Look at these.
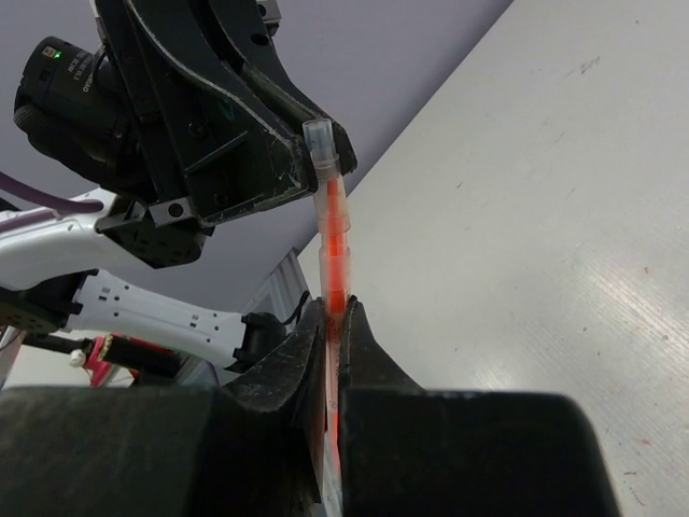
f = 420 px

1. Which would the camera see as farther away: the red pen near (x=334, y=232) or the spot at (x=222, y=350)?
The spot at (x=222, y=350)
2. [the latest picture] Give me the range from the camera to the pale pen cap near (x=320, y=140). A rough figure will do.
5 inches
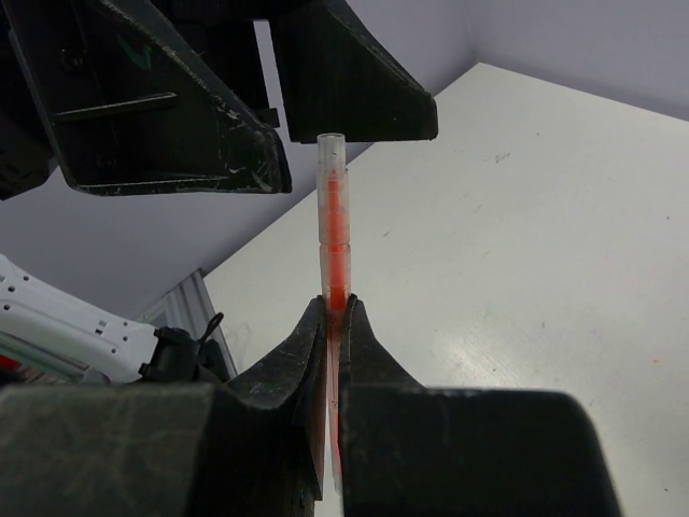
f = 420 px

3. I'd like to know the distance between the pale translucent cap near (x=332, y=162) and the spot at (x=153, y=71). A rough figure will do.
2 inches
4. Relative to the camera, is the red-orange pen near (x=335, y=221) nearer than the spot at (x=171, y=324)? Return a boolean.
True
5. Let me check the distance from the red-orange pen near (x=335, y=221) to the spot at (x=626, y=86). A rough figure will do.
27 inches
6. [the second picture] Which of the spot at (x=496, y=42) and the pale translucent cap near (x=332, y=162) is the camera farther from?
The spot at (x=496, y=42)
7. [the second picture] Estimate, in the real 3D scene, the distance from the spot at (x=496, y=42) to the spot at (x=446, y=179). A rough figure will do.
13 inches
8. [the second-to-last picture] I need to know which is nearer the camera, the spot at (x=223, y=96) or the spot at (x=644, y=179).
The spot at (x=223, y=96)
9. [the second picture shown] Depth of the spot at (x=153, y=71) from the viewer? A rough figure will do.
4 inches
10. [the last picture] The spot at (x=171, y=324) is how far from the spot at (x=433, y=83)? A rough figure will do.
27 inches
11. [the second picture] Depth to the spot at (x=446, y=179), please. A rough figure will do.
27 inches
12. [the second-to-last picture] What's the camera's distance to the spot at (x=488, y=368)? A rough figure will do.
18 inches
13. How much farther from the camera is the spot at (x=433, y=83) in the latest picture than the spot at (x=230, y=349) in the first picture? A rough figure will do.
13 inches
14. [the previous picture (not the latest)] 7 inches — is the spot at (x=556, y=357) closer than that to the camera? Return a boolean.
False
